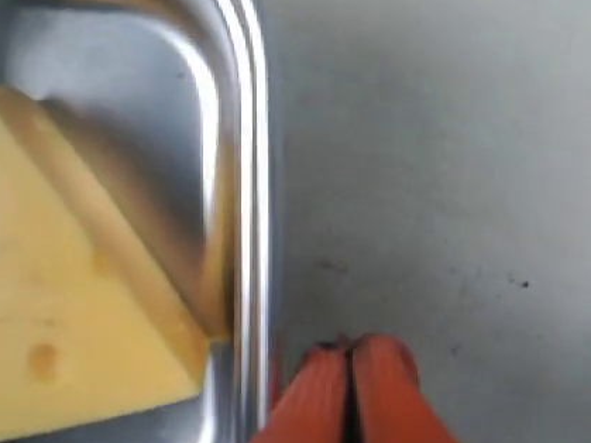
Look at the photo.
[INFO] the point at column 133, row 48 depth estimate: 153 millimeters
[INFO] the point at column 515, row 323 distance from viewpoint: 164 millimeters
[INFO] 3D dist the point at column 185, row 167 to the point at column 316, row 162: 29 millimeters
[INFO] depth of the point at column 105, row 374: 137 millimeters
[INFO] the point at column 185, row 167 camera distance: 155 millimeters
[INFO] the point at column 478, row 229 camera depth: 162 millimeters
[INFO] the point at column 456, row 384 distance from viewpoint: 166 millimeters
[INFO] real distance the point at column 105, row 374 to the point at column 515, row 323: 93 millimeters
